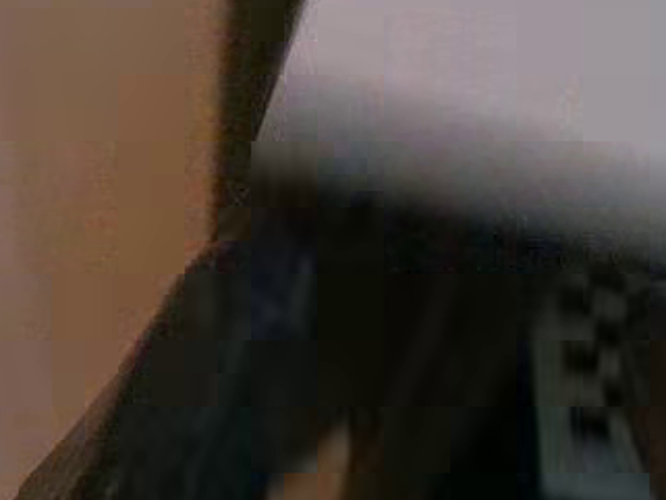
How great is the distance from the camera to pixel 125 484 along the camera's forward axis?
64mm

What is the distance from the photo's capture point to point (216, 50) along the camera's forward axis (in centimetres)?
30.2

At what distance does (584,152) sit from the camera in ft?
0.44

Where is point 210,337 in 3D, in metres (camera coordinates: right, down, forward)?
(-0.011, 0.008, 0.076)

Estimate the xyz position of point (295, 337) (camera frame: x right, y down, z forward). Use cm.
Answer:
(-0.4, 0.9, 9.0)

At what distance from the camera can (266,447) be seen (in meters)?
0.08

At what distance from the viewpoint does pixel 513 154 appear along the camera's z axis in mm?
133

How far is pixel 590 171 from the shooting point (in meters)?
0.13

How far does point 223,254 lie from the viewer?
9.1 centimetres

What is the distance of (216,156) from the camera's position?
0.34 meters

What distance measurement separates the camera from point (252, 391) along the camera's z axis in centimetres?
7.6
